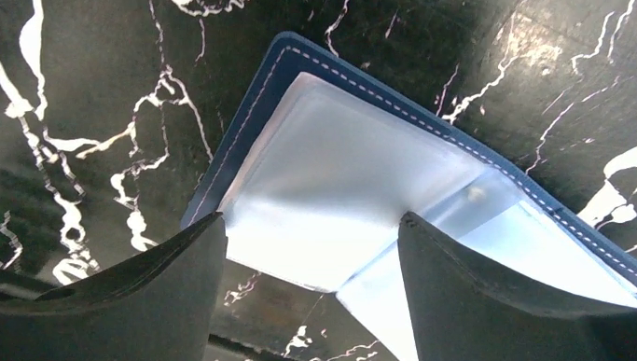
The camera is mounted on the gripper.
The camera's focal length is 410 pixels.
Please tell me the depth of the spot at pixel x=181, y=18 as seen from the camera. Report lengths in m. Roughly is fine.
0.11
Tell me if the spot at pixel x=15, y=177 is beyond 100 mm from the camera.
yes
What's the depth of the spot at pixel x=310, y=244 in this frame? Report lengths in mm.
165
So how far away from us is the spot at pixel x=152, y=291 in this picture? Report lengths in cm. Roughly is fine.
8
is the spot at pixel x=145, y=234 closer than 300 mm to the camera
yes
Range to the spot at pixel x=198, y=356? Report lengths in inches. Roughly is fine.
5
